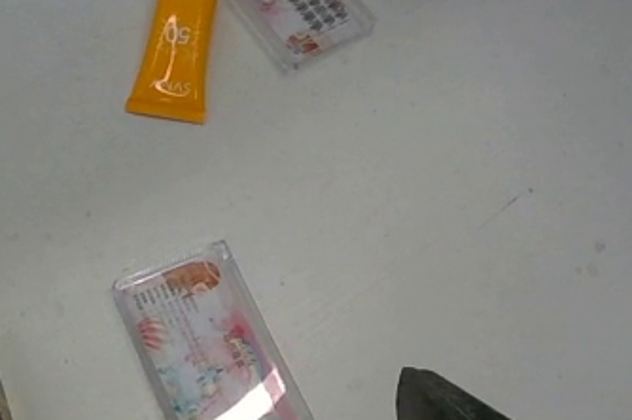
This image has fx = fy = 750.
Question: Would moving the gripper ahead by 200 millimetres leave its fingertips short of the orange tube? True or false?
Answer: true

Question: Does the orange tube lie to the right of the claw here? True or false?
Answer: false

